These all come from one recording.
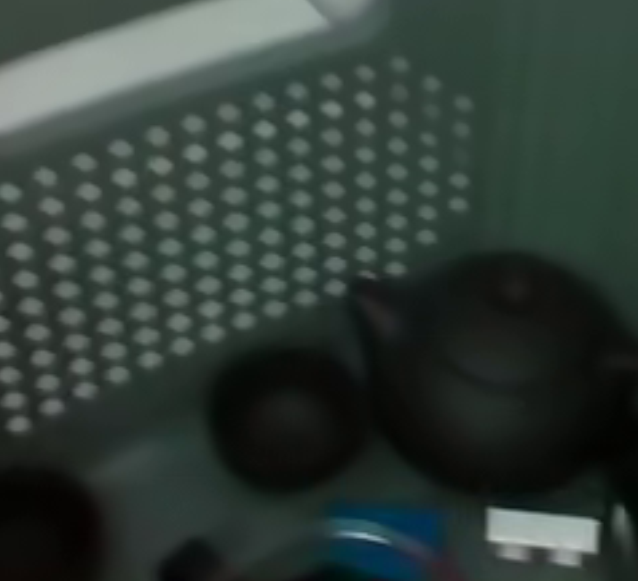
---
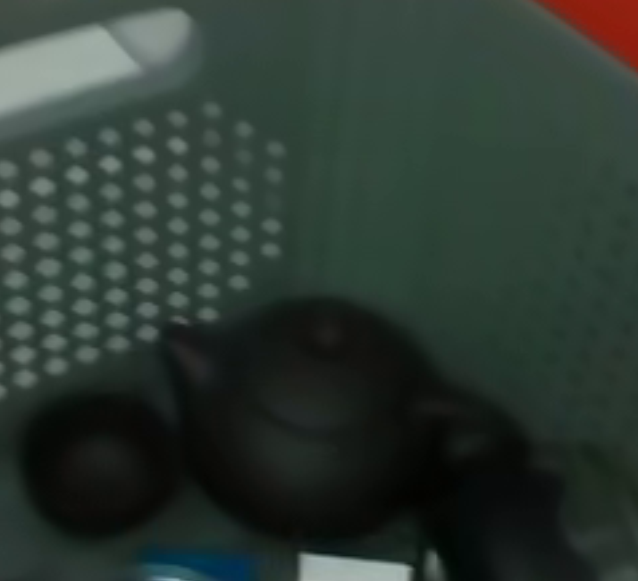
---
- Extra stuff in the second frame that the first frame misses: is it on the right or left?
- Right
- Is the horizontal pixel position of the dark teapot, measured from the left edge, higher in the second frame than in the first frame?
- No
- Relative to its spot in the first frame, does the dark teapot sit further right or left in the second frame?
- Left
